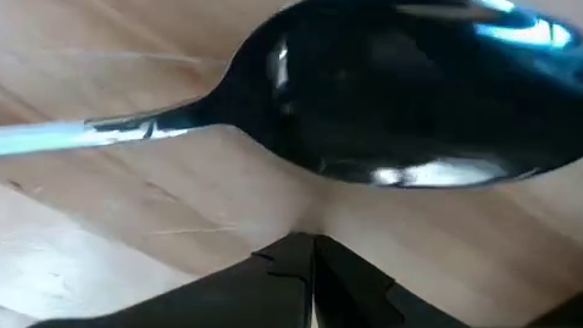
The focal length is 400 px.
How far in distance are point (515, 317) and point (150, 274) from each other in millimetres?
113

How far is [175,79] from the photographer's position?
0.087m

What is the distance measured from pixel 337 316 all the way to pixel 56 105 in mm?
76

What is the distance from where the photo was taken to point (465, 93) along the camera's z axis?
86 mm

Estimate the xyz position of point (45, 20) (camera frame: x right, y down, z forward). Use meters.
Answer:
(-0.049, -0.029, 0.078)

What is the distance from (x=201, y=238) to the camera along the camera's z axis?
106mm

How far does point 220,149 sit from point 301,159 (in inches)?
0.79

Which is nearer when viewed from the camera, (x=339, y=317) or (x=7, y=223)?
(x=339, y=317)

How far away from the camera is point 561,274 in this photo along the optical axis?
119mm

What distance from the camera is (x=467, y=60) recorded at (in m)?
0.083

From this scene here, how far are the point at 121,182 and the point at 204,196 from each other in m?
0.021

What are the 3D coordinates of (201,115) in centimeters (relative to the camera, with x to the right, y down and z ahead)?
(-2.0, -1.1, 8.8)

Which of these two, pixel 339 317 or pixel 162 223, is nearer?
pixel 339 317

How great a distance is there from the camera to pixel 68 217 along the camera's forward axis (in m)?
0.100

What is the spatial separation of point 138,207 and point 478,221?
91 millimetres

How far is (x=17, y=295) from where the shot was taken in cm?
10.8

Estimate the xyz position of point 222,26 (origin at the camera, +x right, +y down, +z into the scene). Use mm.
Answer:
(-14, -29, 83)

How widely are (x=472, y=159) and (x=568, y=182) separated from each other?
0.034m

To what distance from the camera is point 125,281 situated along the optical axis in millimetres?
108

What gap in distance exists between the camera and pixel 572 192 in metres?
0.107
